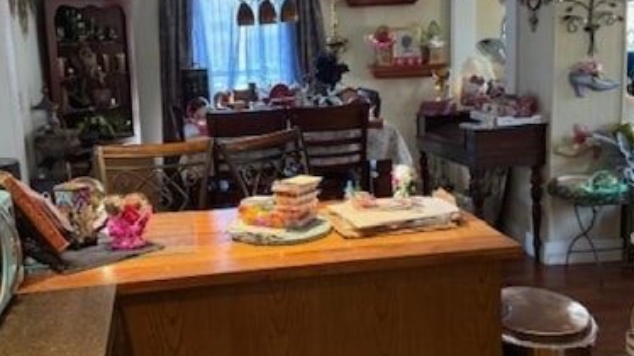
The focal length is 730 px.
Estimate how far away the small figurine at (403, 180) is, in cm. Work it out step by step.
Endpoints: (403, 164), (403, 197)
Actual span ≈ 10.7 cm
Span in pixels = 197 - 164 = 33 px
Distance = focal length · actual span / span in pixels = 730 · 10.7 / 33 = 236.7 cm
